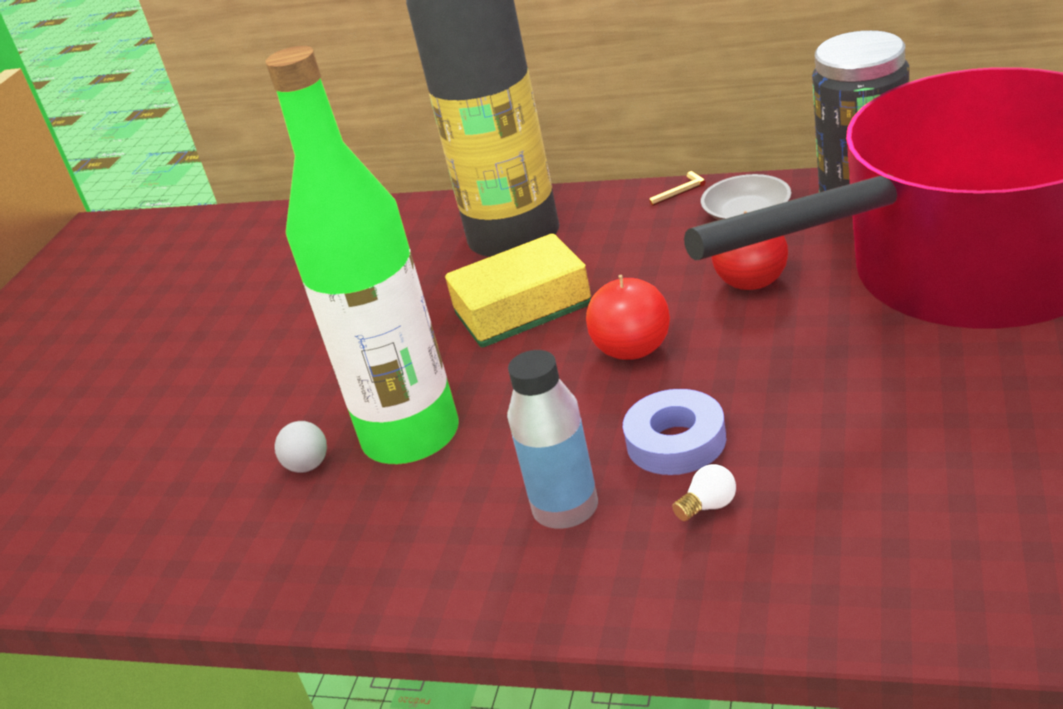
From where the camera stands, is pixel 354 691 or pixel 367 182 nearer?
pixel 367 182

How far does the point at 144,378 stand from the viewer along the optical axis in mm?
1046

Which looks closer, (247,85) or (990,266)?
(990,266)

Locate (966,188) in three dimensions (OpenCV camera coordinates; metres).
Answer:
(0.368, -0.140, 1.023)

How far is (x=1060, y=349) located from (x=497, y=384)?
0.409 metres

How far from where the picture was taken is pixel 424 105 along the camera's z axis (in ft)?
4.929

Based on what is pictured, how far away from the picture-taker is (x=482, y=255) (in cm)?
110.7

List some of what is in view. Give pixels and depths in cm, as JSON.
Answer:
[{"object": "bottle", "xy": [550, 442], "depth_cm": 75.4}, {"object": "bowl", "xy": [744, 195], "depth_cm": 109.6}]

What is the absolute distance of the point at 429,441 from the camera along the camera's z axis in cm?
87.9

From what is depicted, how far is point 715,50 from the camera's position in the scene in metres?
1.375

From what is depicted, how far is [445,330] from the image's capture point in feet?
3.333

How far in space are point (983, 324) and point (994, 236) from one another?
0.076 metres

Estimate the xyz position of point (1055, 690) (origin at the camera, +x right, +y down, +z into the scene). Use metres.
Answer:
(0.273, 0.175, 0.631)

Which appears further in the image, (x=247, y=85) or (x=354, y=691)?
(x=354, y=691)

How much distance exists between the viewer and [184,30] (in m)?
1.515

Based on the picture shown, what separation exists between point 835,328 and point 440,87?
0.380m

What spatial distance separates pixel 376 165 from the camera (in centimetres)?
157.3

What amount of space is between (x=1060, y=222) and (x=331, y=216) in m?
0.493
